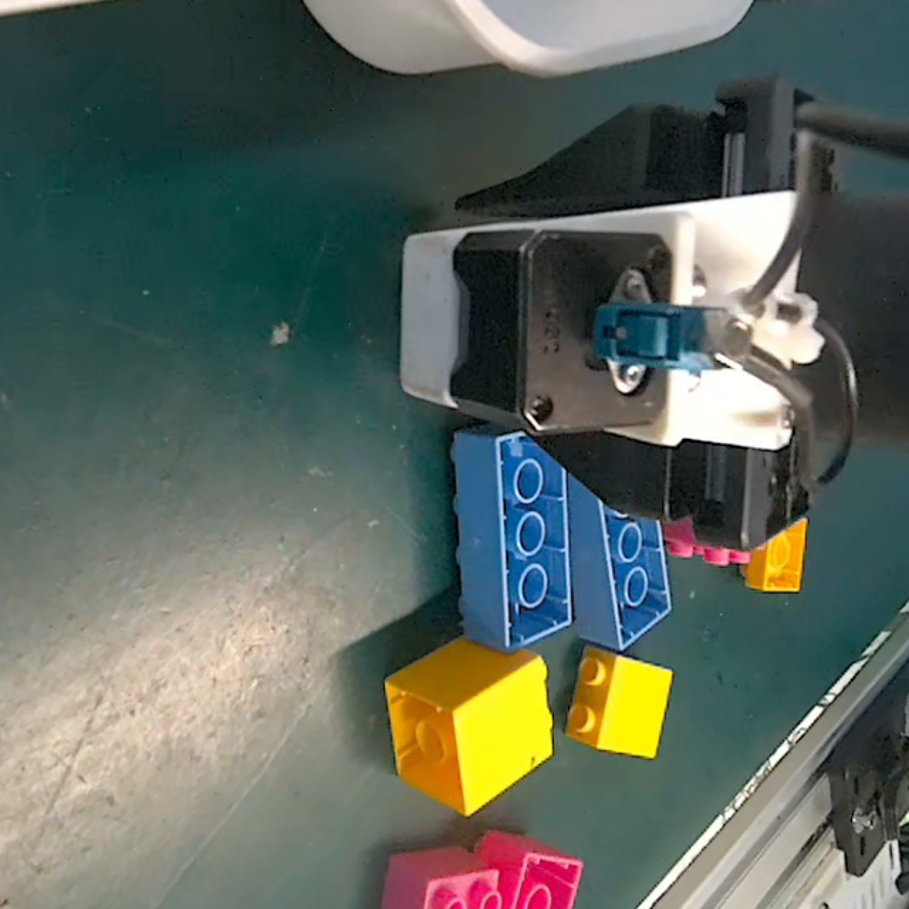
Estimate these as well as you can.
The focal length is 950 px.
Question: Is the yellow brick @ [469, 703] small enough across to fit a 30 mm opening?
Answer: nope

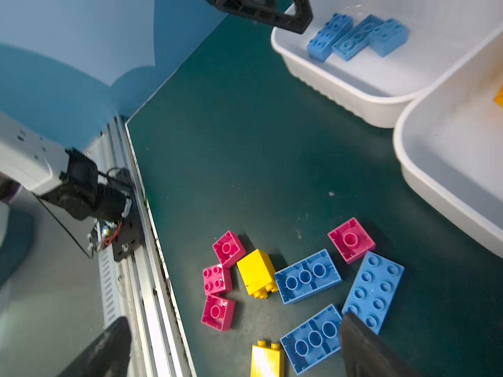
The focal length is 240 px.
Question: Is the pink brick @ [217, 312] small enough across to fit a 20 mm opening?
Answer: nope

